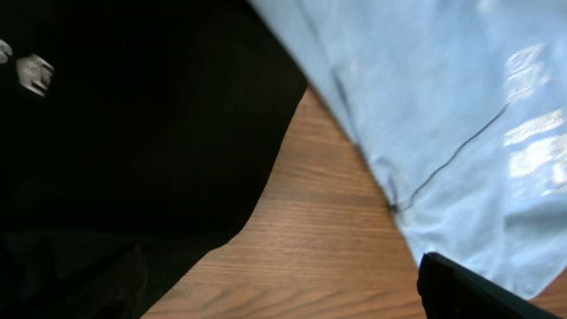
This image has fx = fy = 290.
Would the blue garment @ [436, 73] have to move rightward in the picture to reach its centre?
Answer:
no
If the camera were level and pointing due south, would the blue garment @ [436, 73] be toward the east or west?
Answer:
west
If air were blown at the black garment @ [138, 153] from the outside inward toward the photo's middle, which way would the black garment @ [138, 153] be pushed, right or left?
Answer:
right
